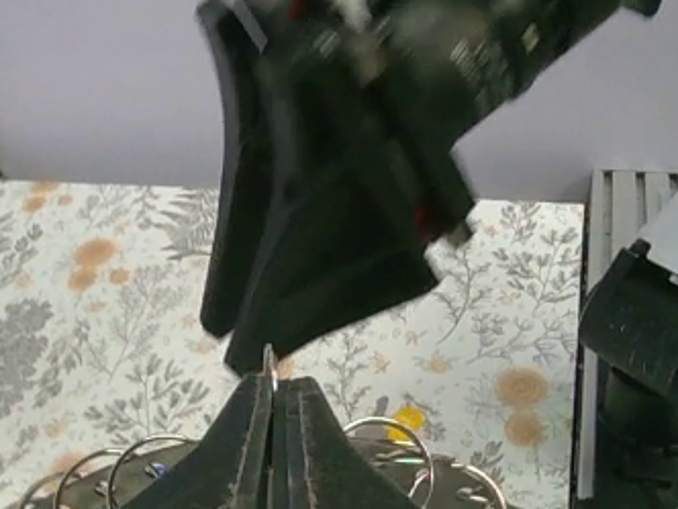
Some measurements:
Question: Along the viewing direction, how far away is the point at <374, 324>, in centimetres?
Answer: around 68.6 cm

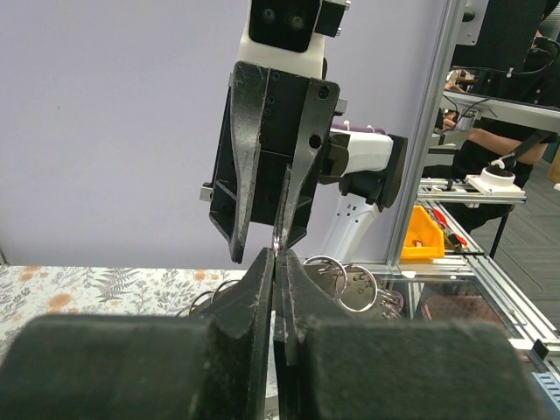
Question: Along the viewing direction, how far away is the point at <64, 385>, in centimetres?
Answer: around 3.0 cm

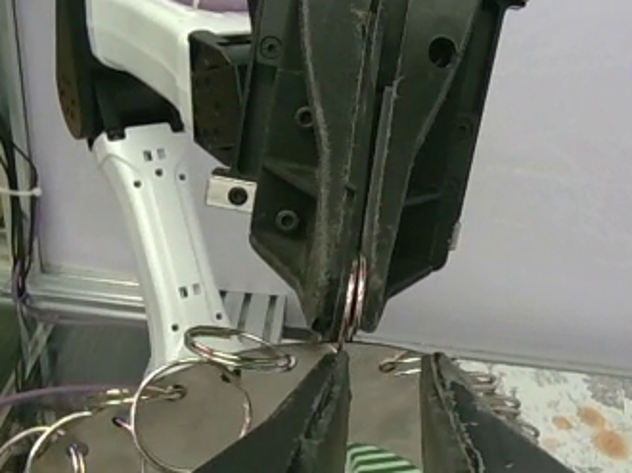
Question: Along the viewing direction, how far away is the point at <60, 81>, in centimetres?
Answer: around 57.4 cm

